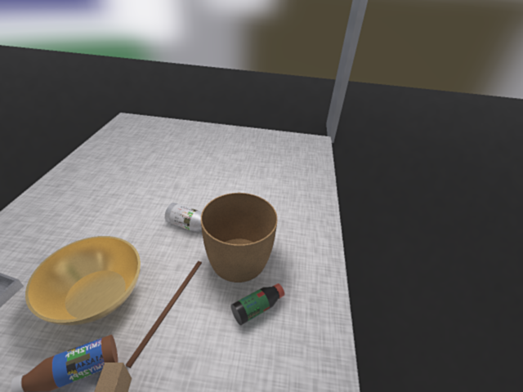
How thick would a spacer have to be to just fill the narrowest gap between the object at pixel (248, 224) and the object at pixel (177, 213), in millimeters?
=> 29 millimetres
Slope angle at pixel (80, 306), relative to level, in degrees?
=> 0°
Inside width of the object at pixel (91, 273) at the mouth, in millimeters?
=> 196 millimetres
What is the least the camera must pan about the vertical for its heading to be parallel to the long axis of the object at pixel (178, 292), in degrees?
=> 18°
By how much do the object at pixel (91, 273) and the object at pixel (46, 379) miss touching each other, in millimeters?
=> 35 millimetres
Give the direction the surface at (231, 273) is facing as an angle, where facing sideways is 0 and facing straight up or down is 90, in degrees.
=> 10°
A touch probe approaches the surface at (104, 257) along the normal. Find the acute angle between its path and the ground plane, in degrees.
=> 35°
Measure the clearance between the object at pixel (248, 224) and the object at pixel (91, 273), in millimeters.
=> 136 millimetres
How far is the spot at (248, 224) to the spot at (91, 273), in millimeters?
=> 378 millimetres
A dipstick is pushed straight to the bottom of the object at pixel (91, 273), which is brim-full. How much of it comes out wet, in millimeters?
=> 70 millimetres
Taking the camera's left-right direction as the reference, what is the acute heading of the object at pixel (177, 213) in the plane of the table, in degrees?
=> 22°
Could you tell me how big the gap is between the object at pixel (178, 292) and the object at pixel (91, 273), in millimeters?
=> 74 millimetres
